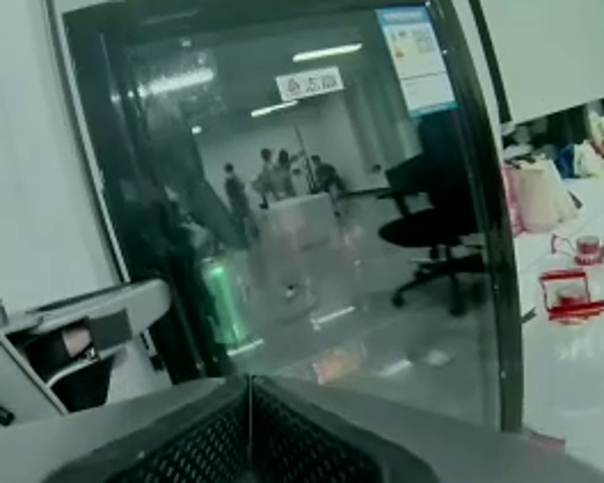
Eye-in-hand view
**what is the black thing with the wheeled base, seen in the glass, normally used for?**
It's an office chair, used for sitting on, usually at a desk.

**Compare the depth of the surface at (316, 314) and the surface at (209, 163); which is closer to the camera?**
surface at (209, 163)

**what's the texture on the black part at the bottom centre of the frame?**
It has a grid-like texture of small repeated bumps or holes.

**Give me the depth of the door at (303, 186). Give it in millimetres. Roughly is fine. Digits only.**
295

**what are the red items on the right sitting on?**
a white surface

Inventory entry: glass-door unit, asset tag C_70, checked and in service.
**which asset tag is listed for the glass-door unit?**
The asset tag listed is C_70.

